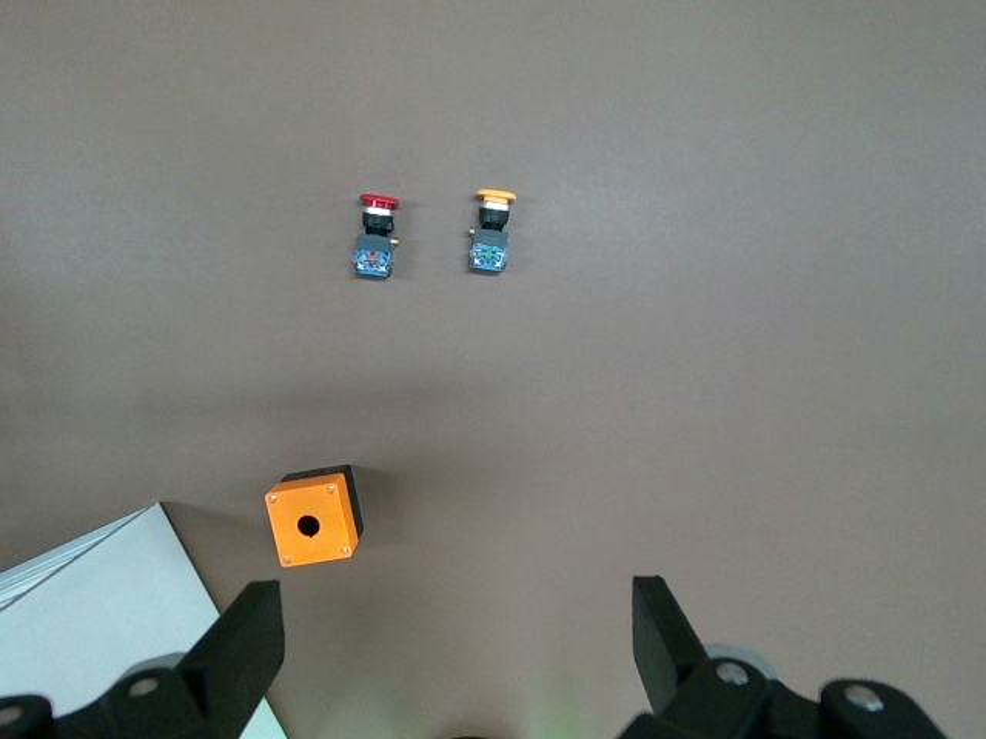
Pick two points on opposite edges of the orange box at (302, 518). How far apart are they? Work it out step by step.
Real size ≈ 8.3 cm
Endpoints: (271, 524), (357, 508)
Size in pixels = √((357 − 271)² + (524 − 508)²) = 87 px
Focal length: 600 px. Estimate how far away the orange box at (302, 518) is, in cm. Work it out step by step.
Distance from the camera = focal length × real size / size in pixels = 600 × 8.3 / 87 = 57.2 cm
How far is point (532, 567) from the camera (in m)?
0.654
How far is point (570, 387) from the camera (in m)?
0.625
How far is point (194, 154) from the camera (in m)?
0.584
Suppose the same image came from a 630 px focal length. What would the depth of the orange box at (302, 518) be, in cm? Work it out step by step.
Distance from the camera = focal length × real size / size in pixels = 630 × 8.3 / 87 = 60.1 cm
